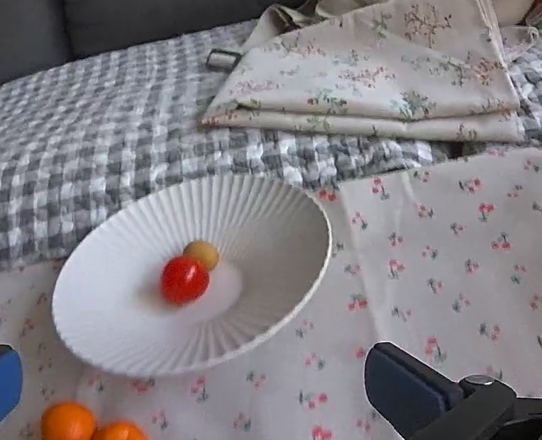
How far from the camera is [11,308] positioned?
0.45m

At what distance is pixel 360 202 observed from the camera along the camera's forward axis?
16.95 inches

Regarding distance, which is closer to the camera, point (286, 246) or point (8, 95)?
point (286, 246)

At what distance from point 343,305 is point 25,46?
0.84 meters

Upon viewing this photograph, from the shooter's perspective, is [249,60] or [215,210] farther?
[249,60]

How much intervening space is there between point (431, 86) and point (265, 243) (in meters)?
0.23

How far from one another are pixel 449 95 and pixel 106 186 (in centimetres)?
34.1

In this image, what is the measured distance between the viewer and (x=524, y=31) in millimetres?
512

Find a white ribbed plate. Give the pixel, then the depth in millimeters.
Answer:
(264, 220), 429 millimeters

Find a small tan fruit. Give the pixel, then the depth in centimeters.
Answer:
[201,254], 41.6 centimeters

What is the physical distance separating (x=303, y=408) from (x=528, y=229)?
0.682 ft

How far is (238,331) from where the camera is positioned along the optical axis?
1.134 ft

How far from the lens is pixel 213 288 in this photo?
411mm

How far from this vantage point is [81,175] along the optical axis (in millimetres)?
503

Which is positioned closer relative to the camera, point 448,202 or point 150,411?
point 150,411

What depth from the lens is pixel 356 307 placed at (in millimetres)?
366

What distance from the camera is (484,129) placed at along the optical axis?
0.44 m

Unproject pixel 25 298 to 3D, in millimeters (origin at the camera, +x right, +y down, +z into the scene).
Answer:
(-226, 74, 451)

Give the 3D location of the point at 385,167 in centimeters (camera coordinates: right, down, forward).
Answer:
(9.7, -4.4, 43.8)
